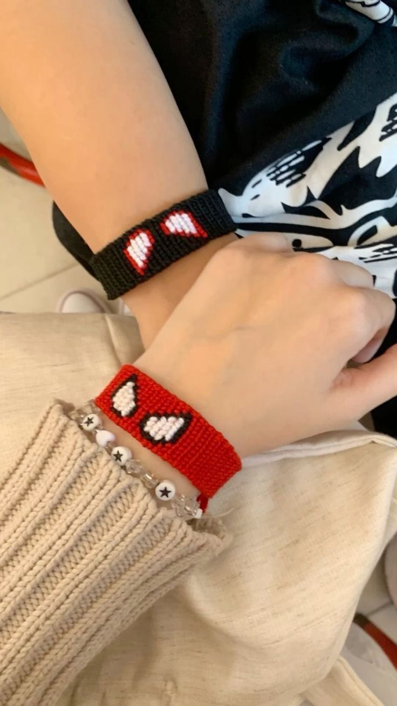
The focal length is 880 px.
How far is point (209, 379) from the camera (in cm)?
33.2
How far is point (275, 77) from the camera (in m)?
0.351
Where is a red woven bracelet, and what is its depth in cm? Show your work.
Pixel: (170, 428)
Edges: (110, 382), (231, 476)
Size in the image = √((231 - 110)² + (476 - 382)²) = 153 px
Actual size ≈ 5.7 cm
Distance from the camera = focal length · actual size / size in the image = 880 · 5.7 / 153 = 32.8 cm
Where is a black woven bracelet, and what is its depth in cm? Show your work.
Pixel: (160, 243)
Edges: (98, 278), (224, 204)
Size in the image = √((224 - 98)² + (278 - 204)²) = 146 px
Actual size ≈ 5.7 cm
Distance from the camera = focal length · actual size / size in the image = 880 · 5.7 / 146 = 34.4 cm
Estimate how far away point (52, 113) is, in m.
0.345
